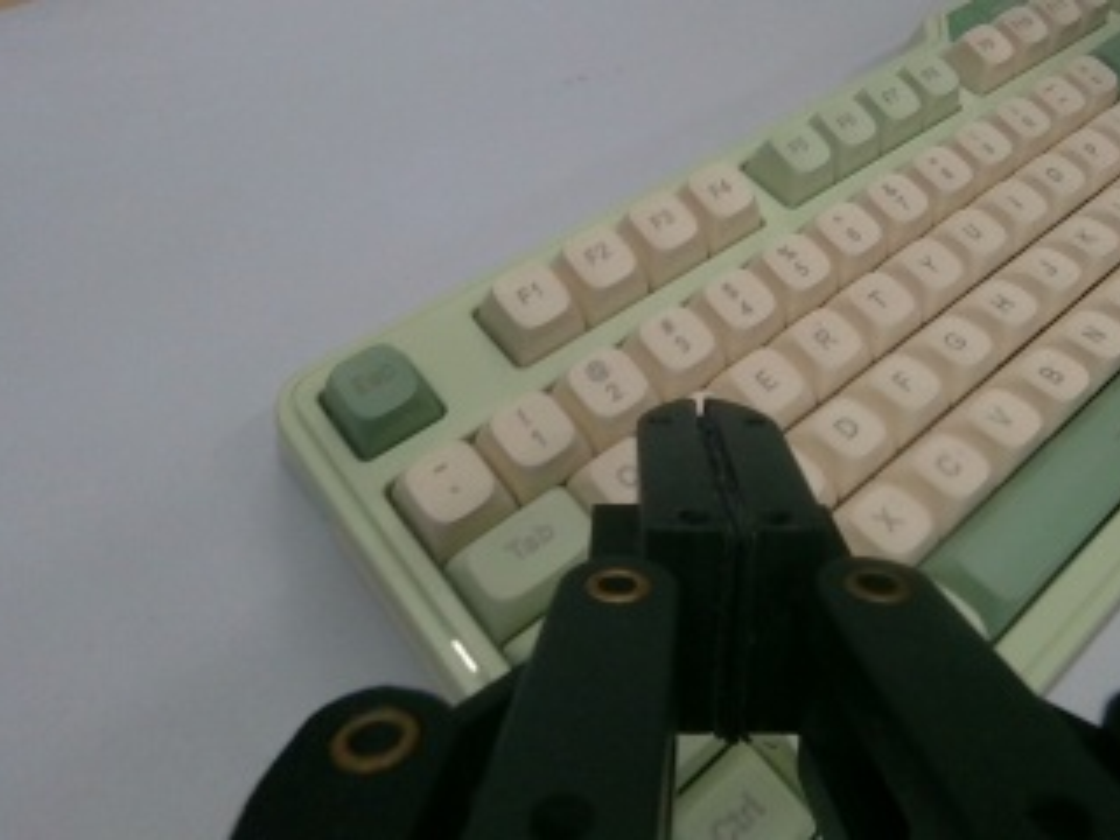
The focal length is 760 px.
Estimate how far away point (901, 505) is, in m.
0.15
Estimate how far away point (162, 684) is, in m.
0.15
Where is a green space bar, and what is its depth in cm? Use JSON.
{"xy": [1013, 544], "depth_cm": 14.4}
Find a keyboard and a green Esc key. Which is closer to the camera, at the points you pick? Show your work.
Keyboard: pixel (1009, 271), depth ≈ 18.6 cm
Green Esc key: pixel (379, 400), depth ≈ 14.8 cm
Comparison: 14.8 < 18.6
Answer: green Esc key
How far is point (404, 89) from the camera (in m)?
0.27
